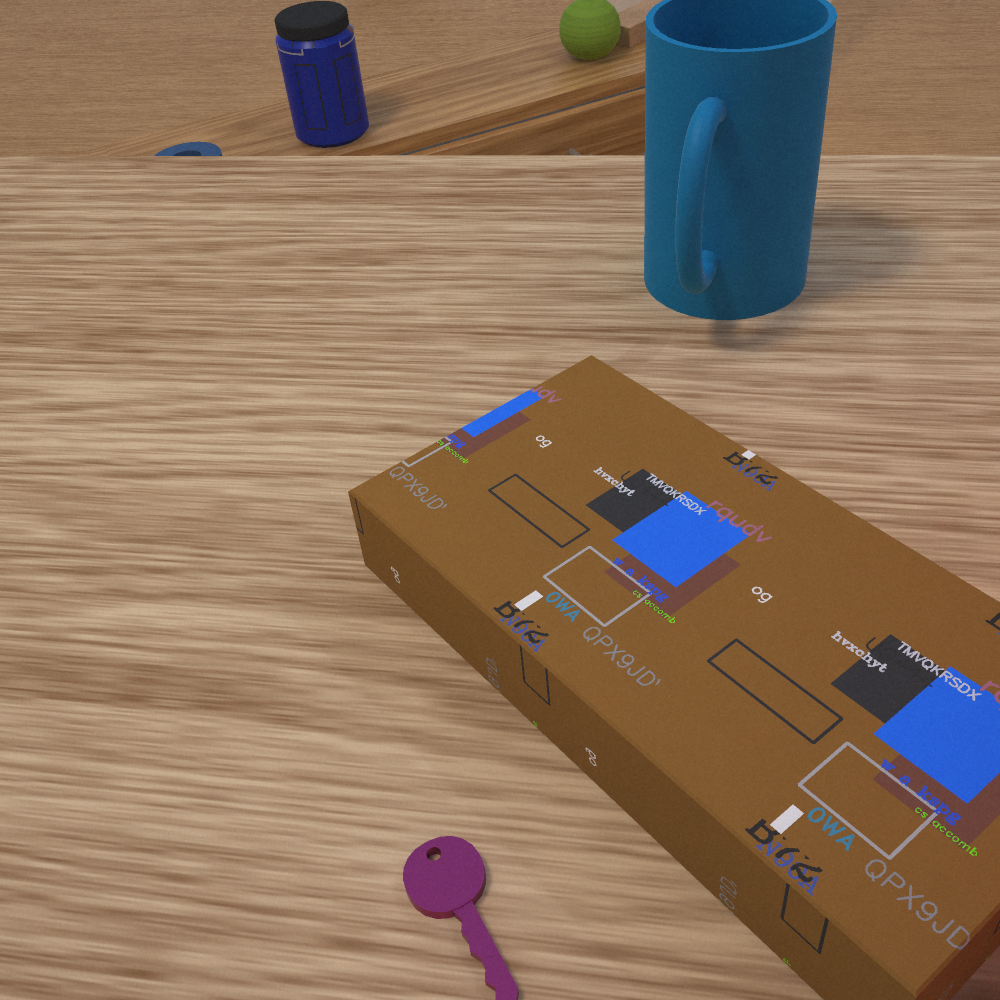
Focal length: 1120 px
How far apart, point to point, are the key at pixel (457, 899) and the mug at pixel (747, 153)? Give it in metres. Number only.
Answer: 0.294
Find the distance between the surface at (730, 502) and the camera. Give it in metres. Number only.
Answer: 0.345
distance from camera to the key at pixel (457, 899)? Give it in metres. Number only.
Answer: 0.290
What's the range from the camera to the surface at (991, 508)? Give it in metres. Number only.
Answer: 0.384
